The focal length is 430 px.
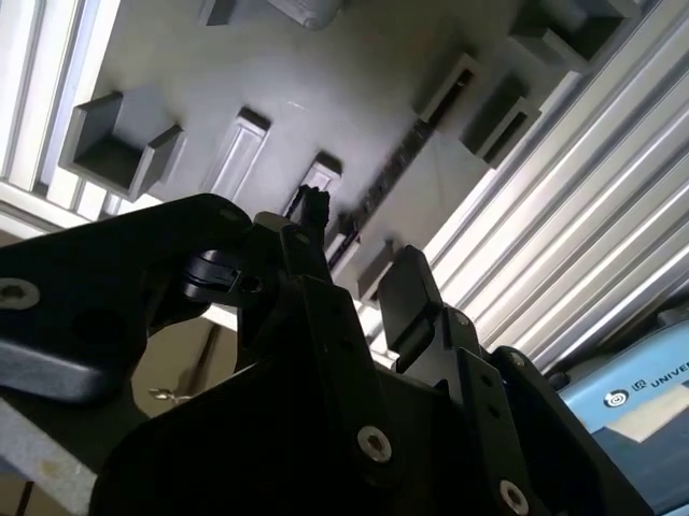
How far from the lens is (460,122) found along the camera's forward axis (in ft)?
0.757

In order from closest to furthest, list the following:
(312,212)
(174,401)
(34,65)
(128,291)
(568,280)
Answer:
(128,291)
(312,212)
(34,65)
(568,280)
(174,401)

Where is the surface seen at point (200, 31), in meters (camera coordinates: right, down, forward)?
(-0.070, -0.111, 0.207)

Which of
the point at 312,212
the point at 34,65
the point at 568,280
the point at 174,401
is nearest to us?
the point at 312,212

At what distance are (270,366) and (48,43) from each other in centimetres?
23.3

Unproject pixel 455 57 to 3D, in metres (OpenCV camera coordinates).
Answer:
(0.057, -0.101, 0.215)

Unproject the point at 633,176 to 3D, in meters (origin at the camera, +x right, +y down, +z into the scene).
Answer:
(0.177, -0.049, 0.257)

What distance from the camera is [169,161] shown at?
0.787 feet

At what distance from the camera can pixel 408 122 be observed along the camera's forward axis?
23.1 centimetres

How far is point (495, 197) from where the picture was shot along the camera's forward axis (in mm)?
263

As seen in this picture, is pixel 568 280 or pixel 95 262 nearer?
pixel 95 262

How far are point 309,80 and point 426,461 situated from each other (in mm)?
196

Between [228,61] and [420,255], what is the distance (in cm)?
14.7

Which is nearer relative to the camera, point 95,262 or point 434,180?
point 95,262

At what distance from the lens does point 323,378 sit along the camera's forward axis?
71 millimetres

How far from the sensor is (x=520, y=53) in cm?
21.3

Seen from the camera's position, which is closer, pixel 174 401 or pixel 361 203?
pixel 361 203

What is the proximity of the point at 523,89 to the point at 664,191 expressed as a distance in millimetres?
122

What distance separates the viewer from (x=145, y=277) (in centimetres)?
7.8

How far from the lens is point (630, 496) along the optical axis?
0.258 feet

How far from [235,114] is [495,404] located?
19.9cm

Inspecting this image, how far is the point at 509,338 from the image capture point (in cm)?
32.2

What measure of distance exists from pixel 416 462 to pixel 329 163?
0.193 metres
